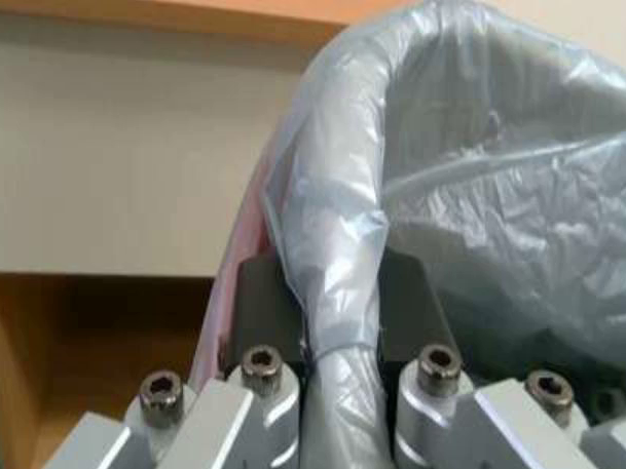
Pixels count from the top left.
The camera sees the spot at (193,16) at a depth of 293 mm.
The spot at (74,251) lies at roughly 357 mm from the camera.
In the real scene, the spot at (74,251) and the spot at (129,196) are separated by 55 mm, point to point.
The direct distance between the spot at (345,147) and the spot at (193,16) works out to 221 mm.
